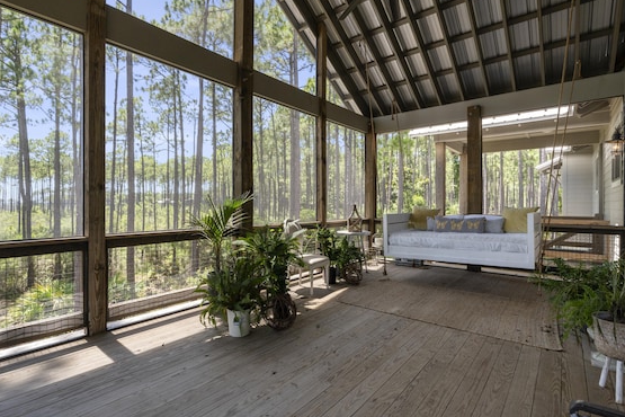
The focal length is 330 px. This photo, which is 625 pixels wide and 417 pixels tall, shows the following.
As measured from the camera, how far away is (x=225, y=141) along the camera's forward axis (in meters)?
4.43

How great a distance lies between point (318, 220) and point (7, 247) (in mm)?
4375

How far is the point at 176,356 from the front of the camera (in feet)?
8.60

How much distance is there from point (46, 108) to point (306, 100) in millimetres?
3847

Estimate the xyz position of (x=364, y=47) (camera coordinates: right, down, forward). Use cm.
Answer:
(99, -312, 636)

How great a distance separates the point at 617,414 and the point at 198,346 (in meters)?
2.75

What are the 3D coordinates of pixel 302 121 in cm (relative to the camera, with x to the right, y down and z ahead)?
(-19, -157, 586)

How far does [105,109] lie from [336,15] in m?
4.48

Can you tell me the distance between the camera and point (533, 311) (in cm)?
379

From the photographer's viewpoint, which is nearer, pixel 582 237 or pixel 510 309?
pixel 510 309

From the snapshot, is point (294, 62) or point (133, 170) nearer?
point (133, 170)

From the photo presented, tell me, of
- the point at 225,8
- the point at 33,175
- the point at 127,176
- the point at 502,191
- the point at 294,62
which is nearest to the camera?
the point at 33,175

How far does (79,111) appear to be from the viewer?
3002 mm

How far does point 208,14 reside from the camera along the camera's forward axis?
4.29 meters

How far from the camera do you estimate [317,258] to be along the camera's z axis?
4611mm

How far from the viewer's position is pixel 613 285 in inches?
89.0

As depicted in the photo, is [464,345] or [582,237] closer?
[464,345]

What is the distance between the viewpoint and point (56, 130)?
289cm

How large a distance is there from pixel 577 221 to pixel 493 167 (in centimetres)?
1110

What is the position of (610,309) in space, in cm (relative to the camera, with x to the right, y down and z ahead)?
(194, 66, 219)

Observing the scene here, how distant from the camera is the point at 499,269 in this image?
5.93 m

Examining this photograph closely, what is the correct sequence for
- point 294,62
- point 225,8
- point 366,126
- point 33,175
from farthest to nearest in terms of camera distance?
point 366,126 → point 294,62 → point 225,8 → point 33,175

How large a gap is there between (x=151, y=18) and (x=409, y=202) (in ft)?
40.4
